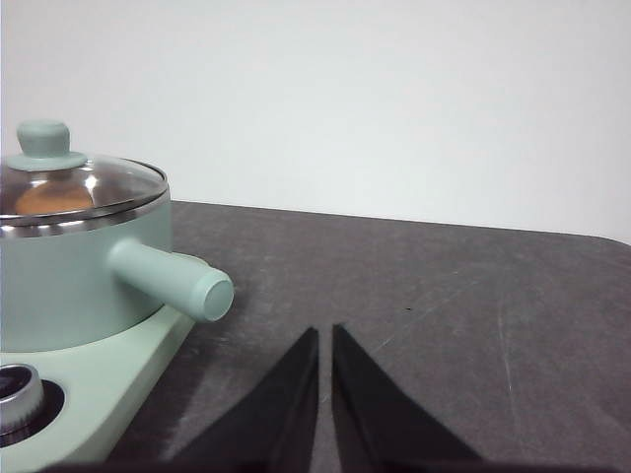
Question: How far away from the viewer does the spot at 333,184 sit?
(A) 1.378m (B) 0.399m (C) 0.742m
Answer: C

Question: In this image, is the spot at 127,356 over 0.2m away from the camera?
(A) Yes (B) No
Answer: A

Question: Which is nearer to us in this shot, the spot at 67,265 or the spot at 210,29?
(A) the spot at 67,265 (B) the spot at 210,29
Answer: A

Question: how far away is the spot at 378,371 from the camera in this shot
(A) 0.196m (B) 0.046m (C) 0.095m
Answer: C

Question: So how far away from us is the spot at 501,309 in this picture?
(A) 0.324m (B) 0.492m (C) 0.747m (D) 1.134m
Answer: B

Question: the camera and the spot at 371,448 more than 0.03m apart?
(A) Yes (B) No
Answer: A

